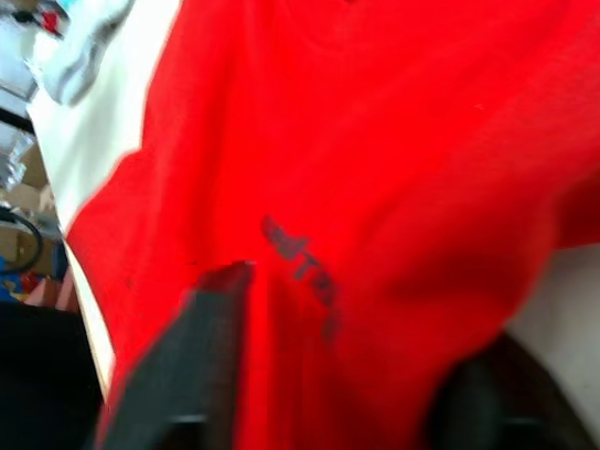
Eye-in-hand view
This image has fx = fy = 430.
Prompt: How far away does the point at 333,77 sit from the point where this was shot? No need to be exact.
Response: 14 cm

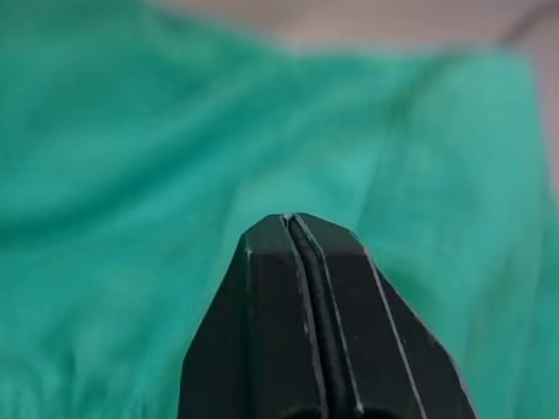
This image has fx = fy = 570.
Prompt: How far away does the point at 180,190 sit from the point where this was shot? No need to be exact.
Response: 13 cm

